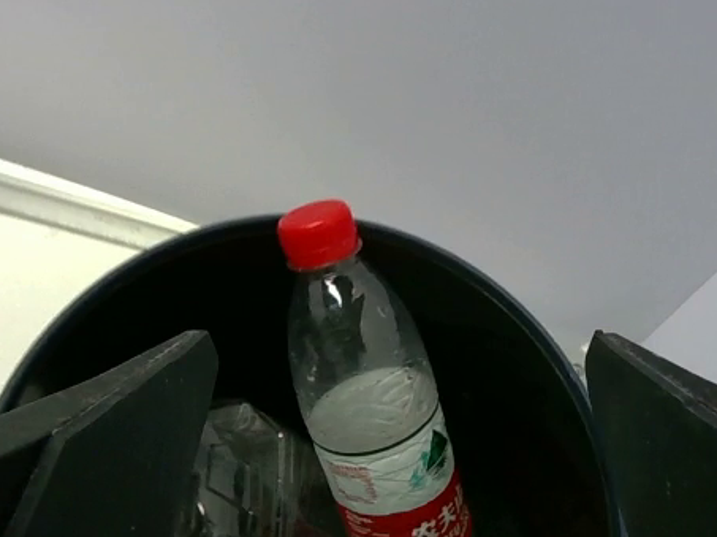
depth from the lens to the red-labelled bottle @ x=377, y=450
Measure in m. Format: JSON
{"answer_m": 0.264}
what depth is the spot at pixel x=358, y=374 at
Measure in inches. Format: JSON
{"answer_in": 10.4}
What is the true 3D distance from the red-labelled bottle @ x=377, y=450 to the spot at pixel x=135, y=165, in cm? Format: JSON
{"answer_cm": 39.5}
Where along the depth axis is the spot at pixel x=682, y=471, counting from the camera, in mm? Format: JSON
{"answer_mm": 93}
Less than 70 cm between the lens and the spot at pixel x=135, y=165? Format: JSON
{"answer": true}
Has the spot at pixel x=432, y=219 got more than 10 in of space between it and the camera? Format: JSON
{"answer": true}
